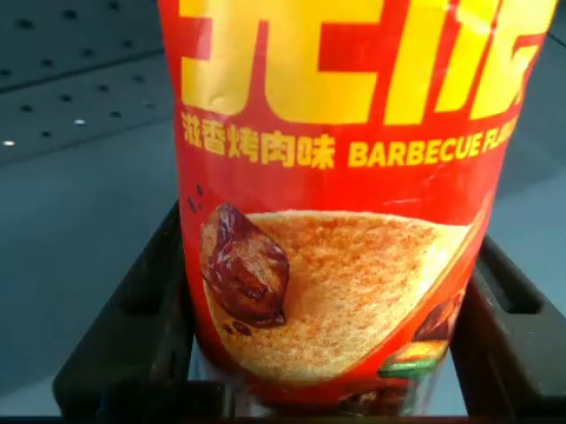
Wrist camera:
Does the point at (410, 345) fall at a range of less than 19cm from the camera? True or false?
True.
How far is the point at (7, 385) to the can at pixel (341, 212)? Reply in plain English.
It comes to 21.8cm.
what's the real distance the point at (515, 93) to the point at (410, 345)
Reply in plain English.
It comes to 5.1cm.
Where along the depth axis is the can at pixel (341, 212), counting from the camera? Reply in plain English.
Close to 6.2cm.
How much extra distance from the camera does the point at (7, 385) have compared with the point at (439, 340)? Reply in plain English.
About 11.0cm further away.
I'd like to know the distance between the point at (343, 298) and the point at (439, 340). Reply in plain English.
Around 3.0cm.
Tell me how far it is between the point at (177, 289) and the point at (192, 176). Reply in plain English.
I get 3.3cm.
